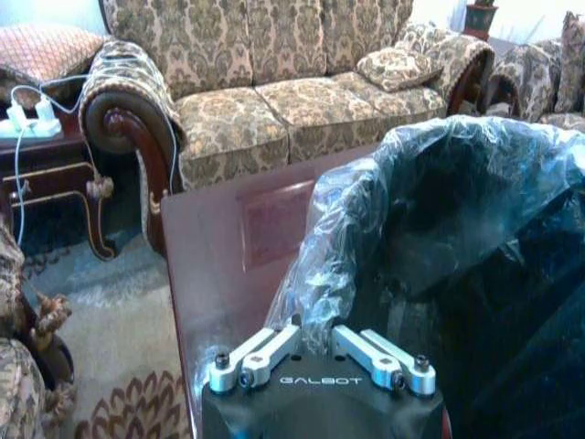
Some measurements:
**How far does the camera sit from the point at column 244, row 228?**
It's 35.0 in away.

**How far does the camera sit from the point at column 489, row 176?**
It's 9.6 in away.

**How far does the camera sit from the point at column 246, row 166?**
It's 56.8 in away.

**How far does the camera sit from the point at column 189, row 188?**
It's 54.5 in away.

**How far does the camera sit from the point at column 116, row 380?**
It's 44.0 in away.

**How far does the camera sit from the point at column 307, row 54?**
It's 79.7 in away.

